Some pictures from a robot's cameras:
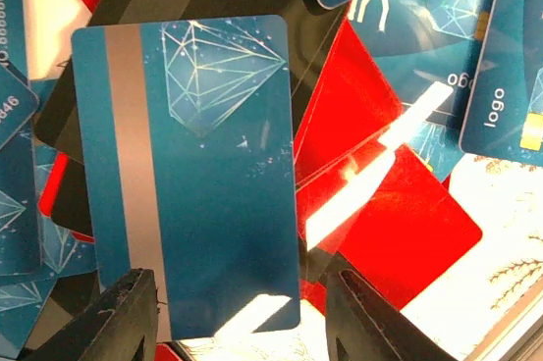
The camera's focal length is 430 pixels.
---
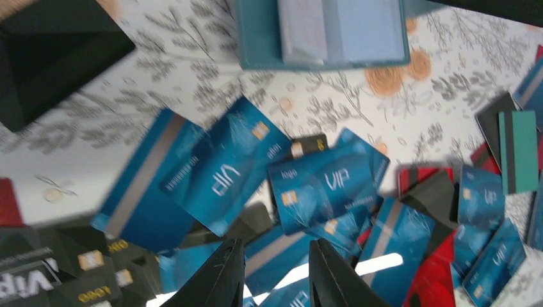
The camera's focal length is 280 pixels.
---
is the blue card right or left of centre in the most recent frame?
right
